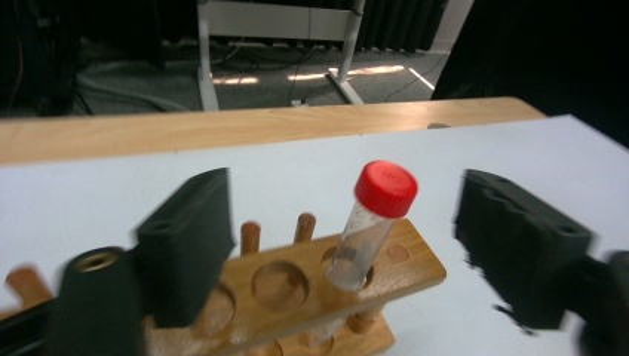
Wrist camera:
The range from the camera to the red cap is 11 centimeters.
